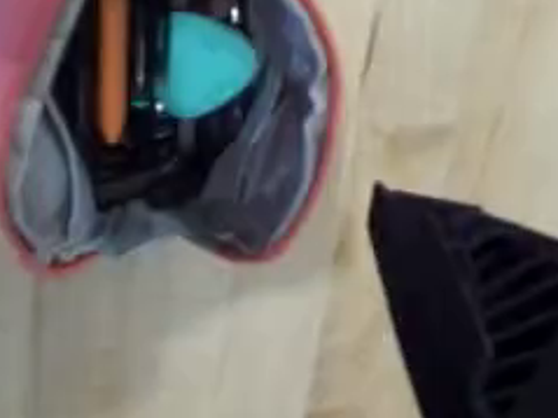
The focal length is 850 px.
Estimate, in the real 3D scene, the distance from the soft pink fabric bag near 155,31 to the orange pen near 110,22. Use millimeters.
17 millimeters.
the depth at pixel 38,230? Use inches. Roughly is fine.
11 inches.
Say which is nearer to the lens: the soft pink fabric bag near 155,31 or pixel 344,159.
The soft pink fabric bag near 155,31.
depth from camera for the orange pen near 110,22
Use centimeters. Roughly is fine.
30 centimeters.
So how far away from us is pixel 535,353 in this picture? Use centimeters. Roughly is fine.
13 centimeters.
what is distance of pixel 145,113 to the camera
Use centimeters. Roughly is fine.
32 centimeters.
